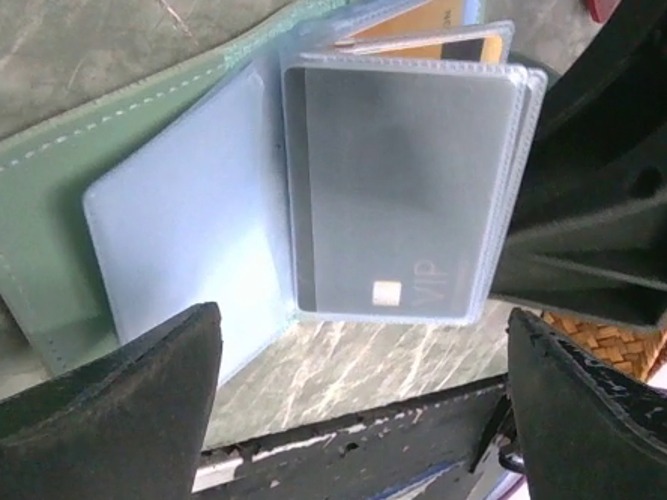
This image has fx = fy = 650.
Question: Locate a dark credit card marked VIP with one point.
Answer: (400,195)

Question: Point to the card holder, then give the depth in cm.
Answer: (24,225), 14 centimeters

